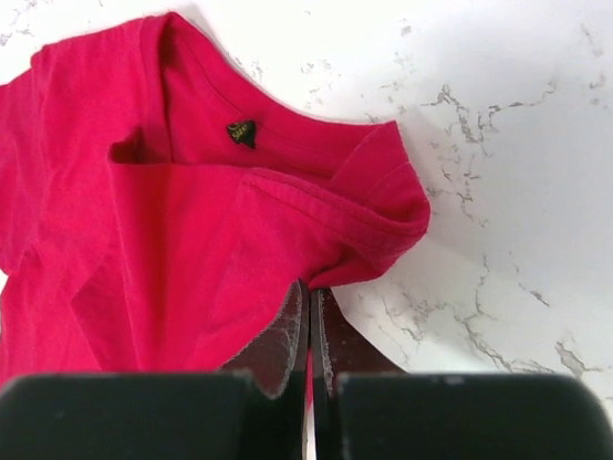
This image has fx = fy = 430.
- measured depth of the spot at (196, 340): 0.23 meters
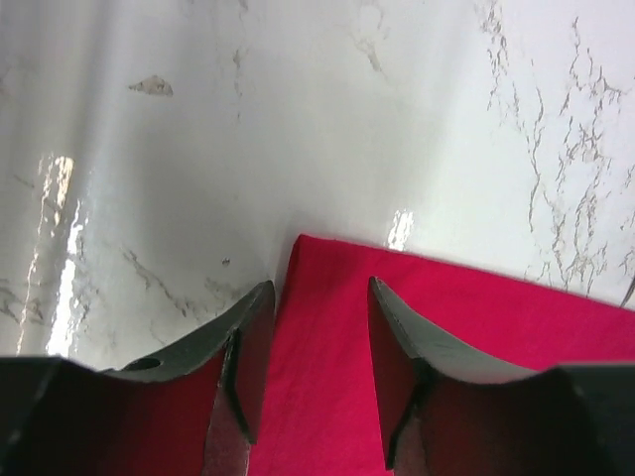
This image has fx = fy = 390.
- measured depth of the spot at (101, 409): 0.04 meters
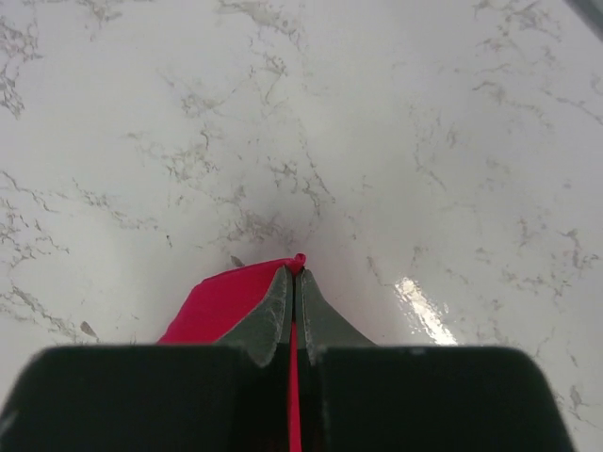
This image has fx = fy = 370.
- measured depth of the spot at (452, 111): 0.24 meters
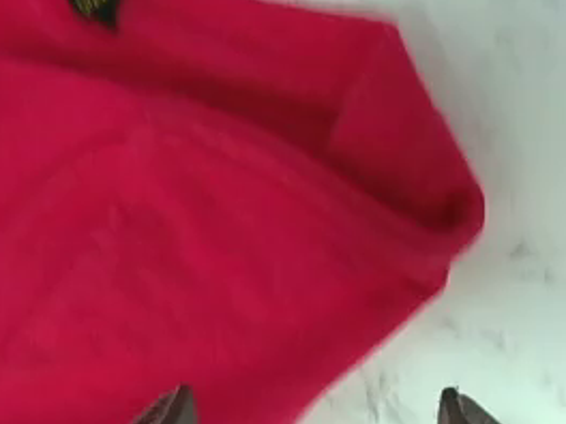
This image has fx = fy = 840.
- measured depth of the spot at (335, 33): 0.19 meters
